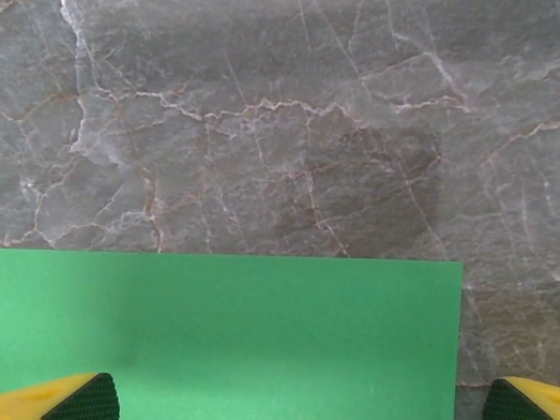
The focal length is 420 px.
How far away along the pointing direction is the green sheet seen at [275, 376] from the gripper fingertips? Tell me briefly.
0.7 centimeters.
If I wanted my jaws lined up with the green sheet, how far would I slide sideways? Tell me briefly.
Roughly 0.6 centimeters left for the green sheet.
